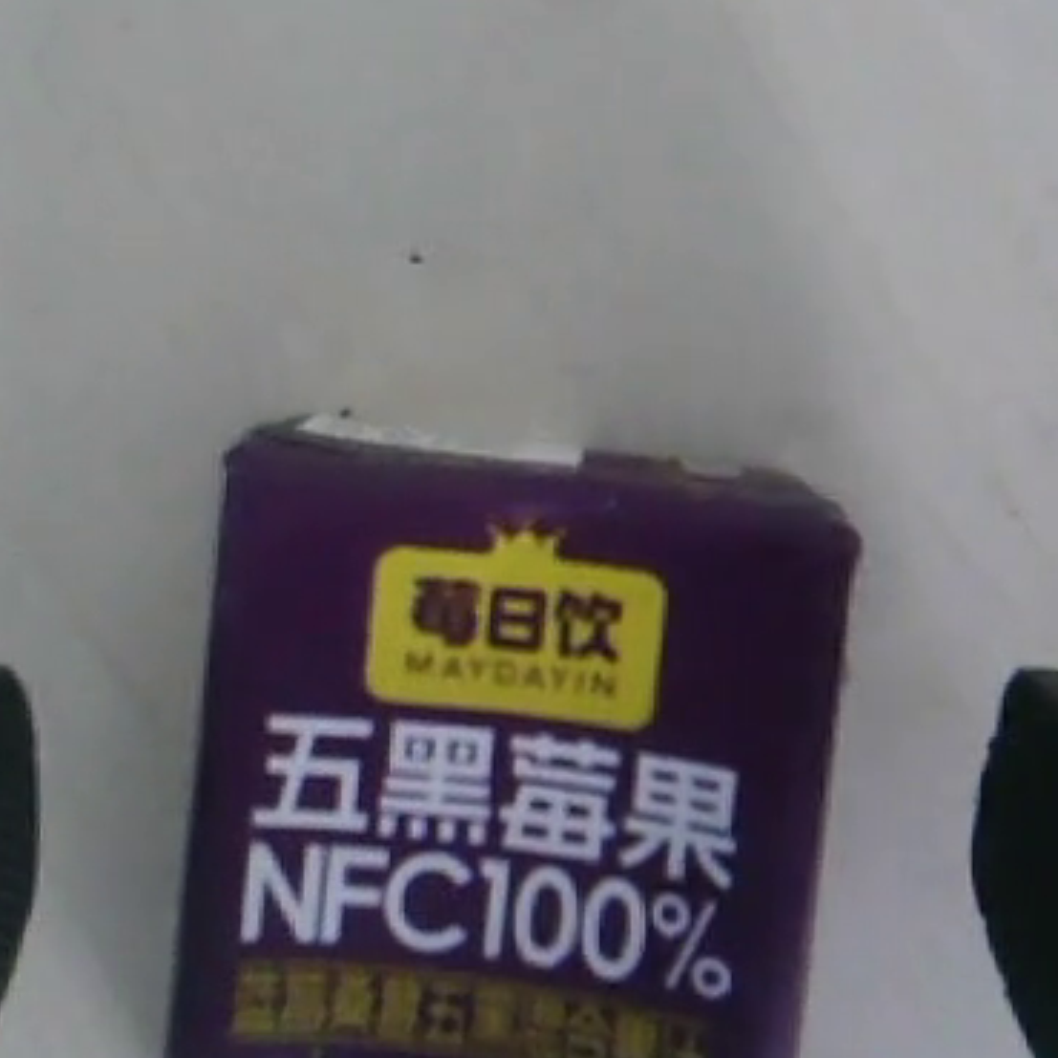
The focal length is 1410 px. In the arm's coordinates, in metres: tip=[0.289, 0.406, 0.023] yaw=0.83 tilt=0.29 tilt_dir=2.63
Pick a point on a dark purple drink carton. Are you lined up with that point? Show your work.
Dark purple drink carton: at (514, 795)
Spot straight below the gripper: (518, 763)
Gap right in the picture ≈ 0.000 m
Gap up in the picture ≈ 0.001 m
Picture right, in the arm's axes = (cos(yaw), sin(yaw)) = (cos(0.83), sin(0.83)) = (0.675, 0.738)
Picture up, in the arm's axes = (-sin(yaw), cos(yaw)) = (-0.738, 0.675)
Move = gap right × picture right + gap up × picture up = 0.000 × (0.675, 0.738) + 0.001 × (-0.738, 0.675) = (-0.001, 0.001) m
New position = tip + move = (0.289, 0.406) + (-0.001, 0.001) = (0.288, 0.407) m
Distance to move = √((-0.001)² + 0.001²) = 0.001 m
Lined up (within 0.02 m)? 0.001 < 0.02, so yes
